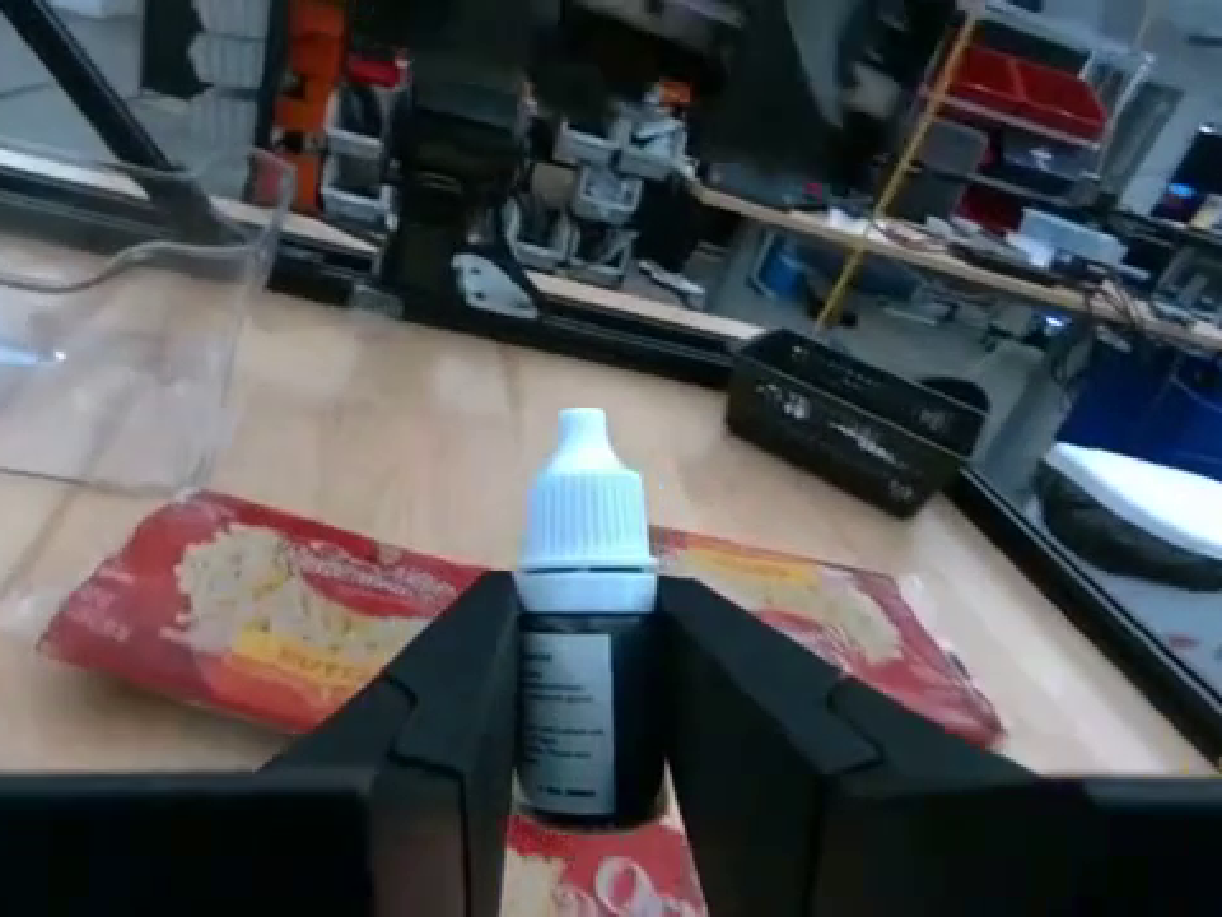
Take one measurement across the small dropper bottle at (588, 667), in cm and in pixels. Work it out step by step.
Actual span ≈ 5.1 cm
Edges: (582, 408), (592, 828)
Span in pixels = √((592 − 582)² + (828 − 408)²) = 420 px
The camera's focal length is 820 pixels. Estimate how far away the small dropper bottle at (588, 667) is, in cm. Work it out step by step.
Depth = focal length × actual span ÷ span in pixels = 820 × 5.1 ÷ 420 = 10.0 cm
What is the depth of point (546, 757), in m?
0.09
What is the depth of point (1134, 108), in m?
4.40
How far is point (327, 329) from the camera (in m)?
0.51
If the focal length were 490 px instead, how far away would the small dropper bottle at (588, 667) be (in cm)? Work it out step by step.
Depth = focal length × actual span ÷ span in pixels = 490 × 5.1 ÷ 420 = 6.0 cm
